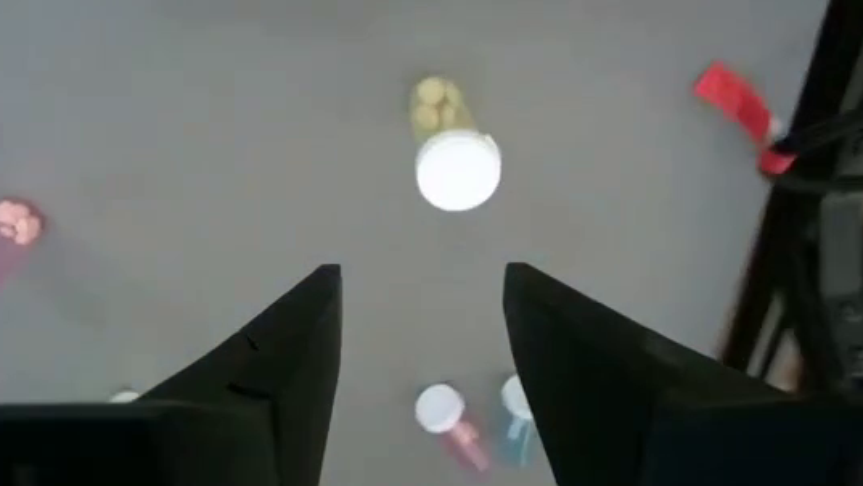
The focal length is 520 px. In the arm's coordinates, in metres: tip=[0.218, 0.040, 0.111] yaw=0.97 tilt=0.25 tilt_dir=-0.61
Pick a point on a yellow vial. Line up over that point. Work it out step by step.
Yellow vial: at (453, 158)
Going straight down, the gripper lands at: (421, 148)
Gap right in the picture: about 0.009 m
Gap up in the picture: about -0.003 m
Picture right, in the arm's axes = (cos(yaw), sin(yaw)) = (cos(0.97), sin(0.97)) = (0.565, 0.825)
Picture up, in the arm's axes = (-sin(yaw), cos(yaw)) = (-0.825, 0.565)
Move = gap right * picture right + gap up * picture up = 0.009 * (0.565, 0.825) + (-0.003) * (-0.825, 0.565) = (0.008, 0.006) m
New position = tip + move = (0.218, 0.040) + (0.008, 0.006) = (0.226, 0.046) m
Length of the move = sqrt(0.008^2 + 0.006^2) = 0.010 m
Lined up already (within 0.02 m)? 0.010 < 0.02, so yes
